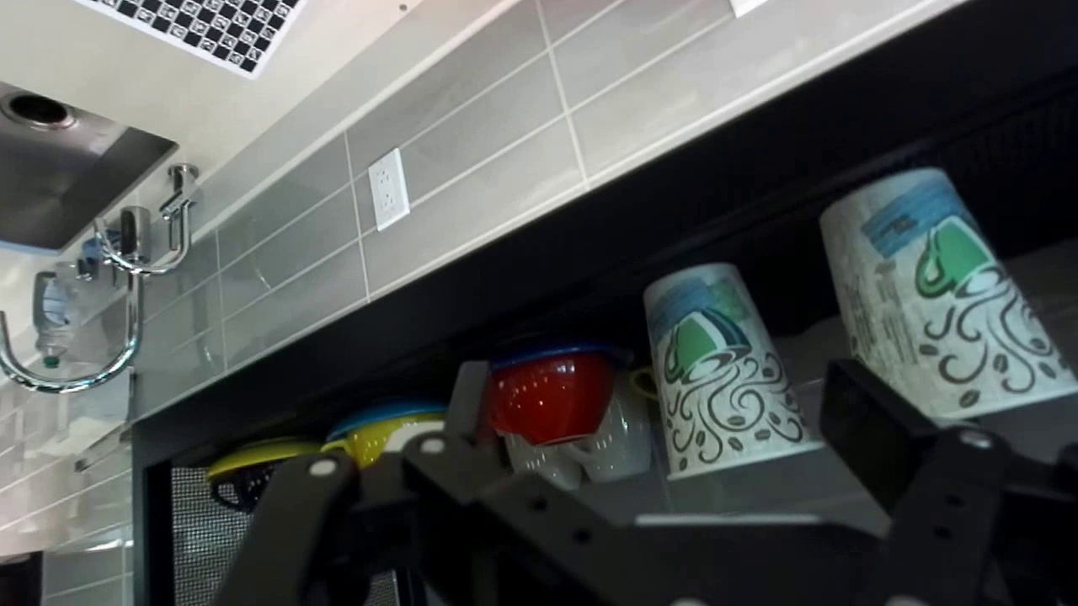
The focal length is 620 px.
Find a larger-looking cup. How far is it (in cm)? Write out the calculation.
Location: (944, 294)
Edges: (852, 193), (994, 412)
Size in the image = sqrt((994 - 852)**2 + (412 - 193)**2) = 261 px
Physical size ~ 11.2 cm
Distance from the camera = focal length * physical size / size in the image = 620 * 11.2 / 261 = 26.6 cm
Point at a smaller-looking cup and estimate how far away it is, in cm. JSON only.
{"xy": [728, 371], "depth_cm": 32.6}
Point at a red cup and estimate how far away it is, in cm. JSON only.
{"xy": [552, 395], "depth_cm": 41.2}
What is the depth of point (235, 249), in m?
1.10
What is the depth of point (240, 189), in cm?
111.9
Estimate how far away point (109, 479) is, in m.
1.26
